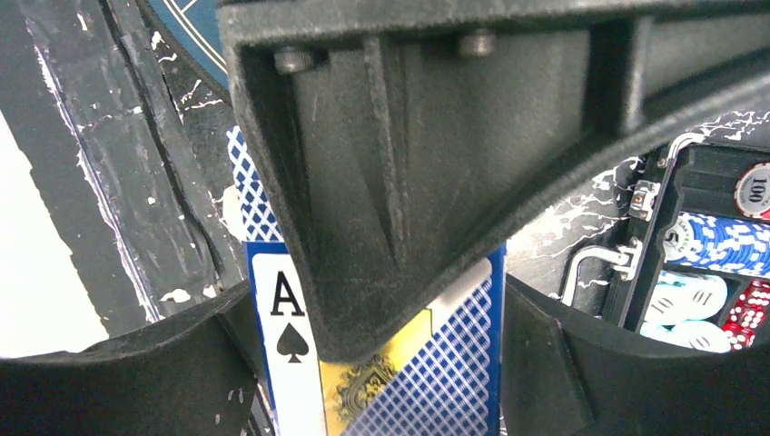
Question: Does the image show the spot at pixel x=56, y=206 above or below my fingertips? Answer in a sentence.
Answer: The spot at pixel x=56, y=206 appears above the fingertips in the image.

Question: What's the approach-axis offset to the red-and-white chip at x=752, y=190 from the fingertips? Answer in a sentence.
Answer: The remaining forward travel before the fingers are even with the red-and-white chip at x=752, y=190 is 0.117 m.

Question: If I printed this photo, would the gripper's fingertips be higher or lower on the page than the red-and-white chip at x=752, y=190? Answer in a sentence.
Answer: In the photo, the gripper's fingertips appear lower than the red-and-white chip at x=752, y=190.

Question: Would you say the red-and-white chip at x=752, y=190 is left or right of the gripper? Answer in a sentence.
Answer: The side of the gripper that the red-and-white chip at x=752, y=190 is on is the right.

